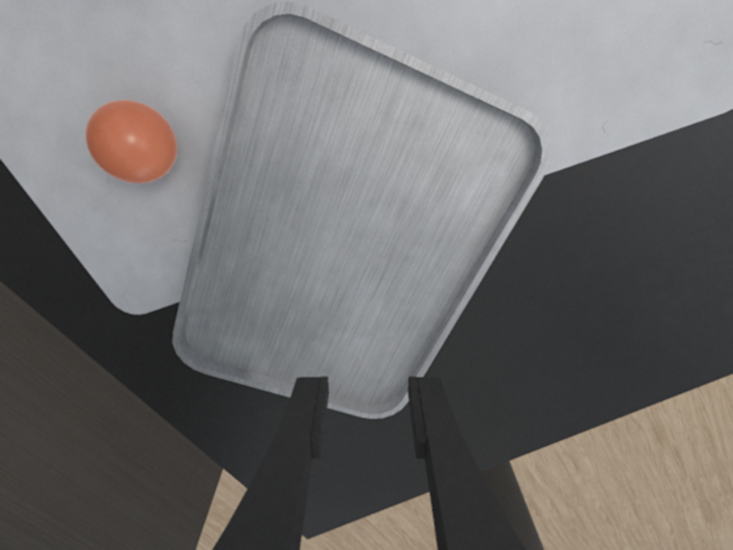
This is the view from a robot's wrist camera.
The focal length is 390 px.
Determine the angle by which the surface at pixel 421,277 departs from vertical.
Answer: Around 90 degrees
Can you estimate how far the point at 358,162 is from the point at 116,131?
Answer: Around 0.12 m
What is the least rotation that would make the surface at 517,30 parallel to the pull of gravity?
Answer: Around 90 degrees
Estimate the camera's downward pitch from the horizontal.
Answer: Around 63 degrees
